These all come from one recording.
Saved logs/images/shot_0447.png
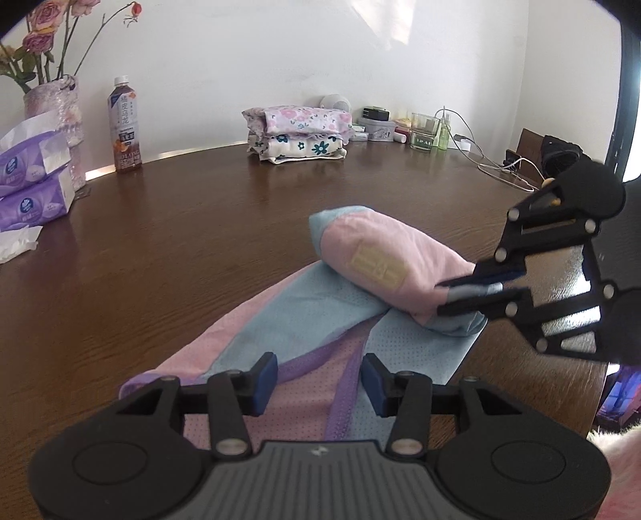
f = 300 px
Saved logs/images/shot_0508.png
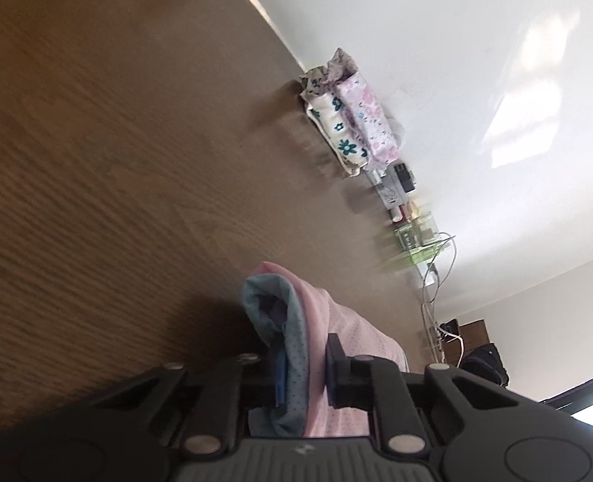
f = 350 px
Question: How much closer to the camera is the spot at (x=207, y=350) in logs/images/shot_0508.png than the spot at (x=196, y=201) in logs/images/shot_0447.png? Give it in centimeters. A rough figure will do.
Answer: 22

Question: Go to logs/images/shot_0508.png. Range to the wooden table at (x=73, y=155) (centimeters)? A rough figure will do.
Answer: 12

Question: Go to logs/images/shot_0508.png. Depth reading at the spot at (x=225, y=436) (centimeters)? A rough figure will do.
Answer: 6

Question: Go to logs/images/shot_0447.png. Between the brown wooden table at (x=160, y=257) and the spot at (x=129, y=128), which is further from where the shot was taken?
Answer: spot at (x=129, y=128)

